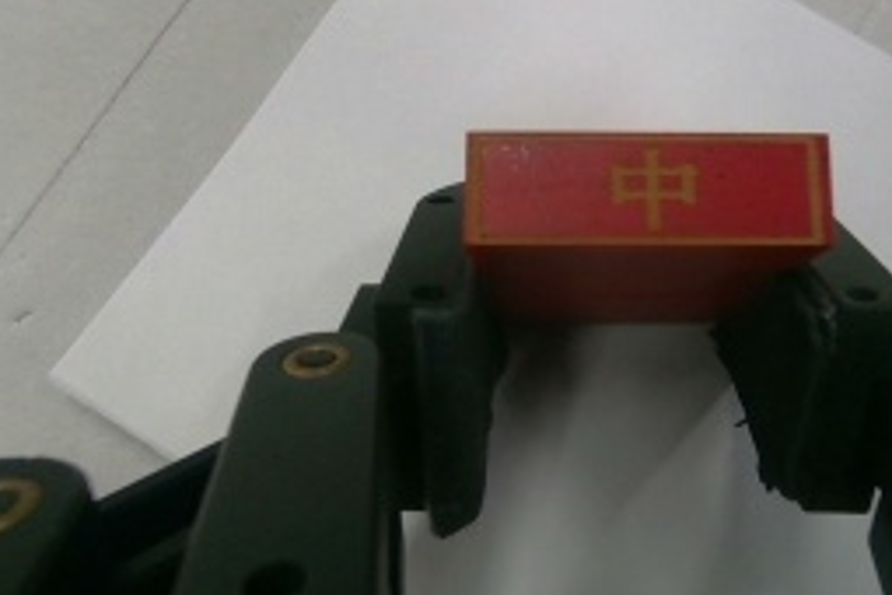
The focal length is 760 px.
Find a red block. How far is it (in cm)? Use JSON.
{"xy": [627, 225], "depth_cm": 7.4}
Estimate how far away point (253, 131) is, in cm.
11.1
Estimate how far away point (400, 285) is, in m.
0.078
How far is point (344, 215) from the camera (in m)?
0.110
